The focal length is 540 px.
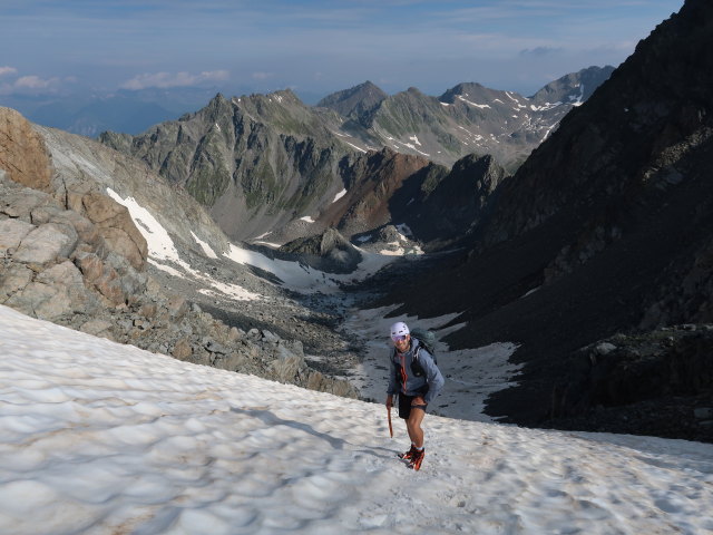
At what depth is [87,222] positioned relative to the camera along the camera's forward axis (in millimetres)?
20750

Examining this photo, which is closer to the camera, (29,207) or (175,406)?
(175,406)

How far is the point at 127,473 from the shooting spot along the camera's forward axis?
616 cm

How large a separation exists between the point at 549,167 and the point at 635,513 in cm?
7519

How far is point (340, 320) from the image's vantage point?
234 feet

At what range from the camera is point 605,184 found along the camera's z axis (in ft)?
208

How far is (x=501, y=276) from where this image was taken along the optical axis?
2416 inches

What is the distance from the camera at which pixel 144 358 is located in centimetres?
1430

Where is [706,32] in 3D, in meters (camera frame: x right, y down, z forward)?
(41.69, -27.91, 63.94)

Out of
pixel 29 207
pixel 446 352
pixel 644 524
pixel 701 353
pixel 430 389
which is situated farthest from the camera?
pixel 446 352

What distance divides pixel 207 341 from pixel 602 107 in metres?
68.5

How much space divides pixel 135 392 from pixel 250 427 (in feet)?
7.54

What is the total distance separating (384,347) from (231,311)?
15759 millimetres

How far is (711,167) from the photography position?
148 feet

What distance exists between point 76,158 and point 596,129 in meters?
67.9

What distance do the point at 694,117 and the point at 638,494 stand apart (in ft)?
185

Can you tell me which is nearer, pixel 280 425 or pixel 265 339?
pixel 280 425

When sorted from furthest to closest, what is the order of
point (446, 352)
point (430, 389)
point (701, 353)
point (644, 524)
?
point (446, 352)
point (701, 353)
point (430, 389)
point (644, 524)

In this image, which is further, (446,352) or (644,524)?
(446,352)

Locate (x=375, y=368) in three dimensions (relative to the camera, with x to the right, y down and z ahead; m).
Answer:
(1.67, 8.64, 46.03)

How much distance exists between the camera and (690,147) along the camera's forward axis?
166 feet

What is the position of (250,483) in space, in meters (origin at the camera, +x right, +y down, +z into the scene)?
(-1.35, 2.74, 6.83)

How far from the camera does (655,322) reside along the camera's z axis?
30062 millimetres
